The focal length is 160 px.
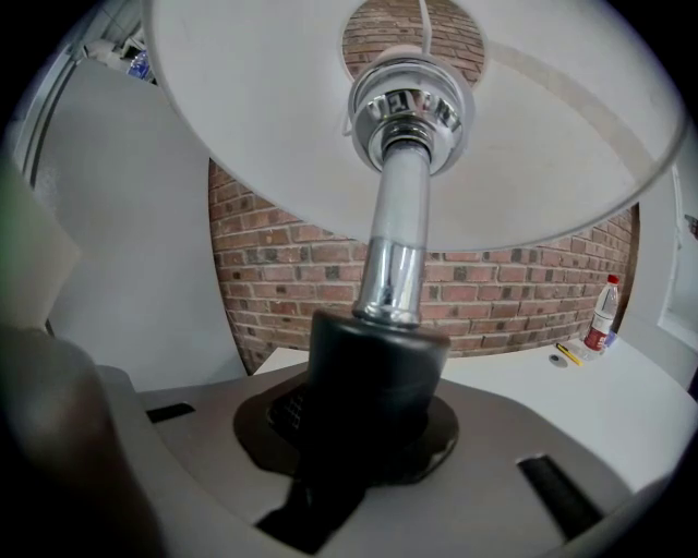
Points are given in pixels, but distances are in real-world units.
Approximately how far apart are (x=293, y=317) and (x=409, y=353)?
541 mm

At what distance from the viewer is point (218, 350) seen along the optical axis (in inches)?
17.94

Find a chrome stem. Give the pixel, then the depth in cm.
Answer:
(394, 256), 5.0 cm

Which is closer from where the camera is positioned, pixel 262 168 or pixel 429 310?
pixel 262 168

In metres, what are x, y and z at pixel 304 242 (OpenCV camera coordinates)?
(-0.128, -0.107, 0.457)

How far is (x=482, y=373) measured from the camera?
0.261m

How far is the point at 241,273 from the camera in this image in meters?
0.523

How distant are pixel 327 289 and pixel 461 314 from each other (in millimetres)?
410

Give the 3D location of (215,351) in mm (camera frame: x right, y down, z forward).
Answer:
(-453, 242, 440)

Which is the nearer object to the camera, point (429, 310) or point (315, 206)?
point (315, 206)

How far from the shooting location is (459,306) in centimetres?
42.9

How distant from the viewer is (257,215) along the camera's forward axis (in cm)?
45.8

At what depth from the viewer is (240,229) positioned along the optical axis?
0.480 m

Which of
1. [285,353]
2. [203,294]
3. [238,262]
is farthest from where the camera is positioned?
[238,262]

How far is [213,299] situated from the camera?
0.452 metres

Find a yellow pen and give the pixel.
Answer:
(566, 353)

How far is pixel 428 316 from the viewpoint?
453 mm

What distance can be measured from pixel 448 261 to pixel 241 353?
886mm

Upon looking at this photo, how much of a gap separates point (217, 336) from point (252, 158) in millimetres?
597
